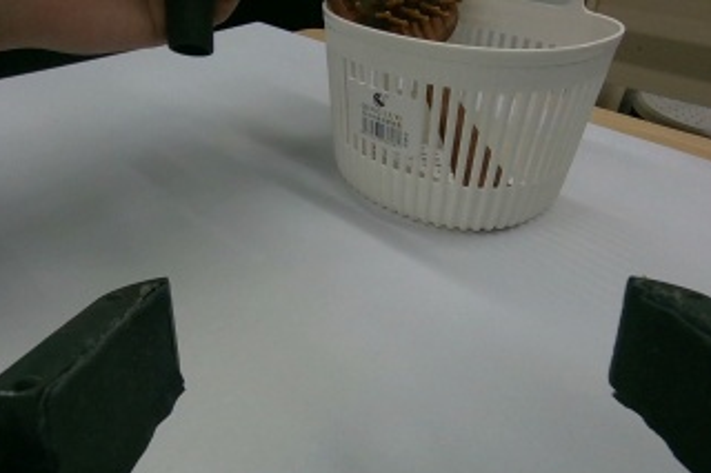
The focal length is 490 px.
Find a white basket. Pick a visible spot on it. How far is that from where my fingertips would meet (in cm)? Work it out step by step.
Where the fingertips would meet: at (390, 294), depth ≈ 11.2 cm
White basket: at (458, 112), depth ≈ 22.9 cm
Forward = object depth - fingertip depth = 22.9 - 11.2 = 11.7 cm
Right of the fingertips ≈ 4.2 cm
Down from the fingertips ≈ -8.0 cm
Total distance = sqrt(forward^2 + right^2 + down^2) = sqrt(11.7^2 + 4.2^2 + (-8.0)^2) = 14.8 cm
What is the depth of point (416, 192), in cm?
26.3
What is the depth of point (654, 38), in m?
1.203
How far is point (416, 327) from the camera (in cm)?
22.0
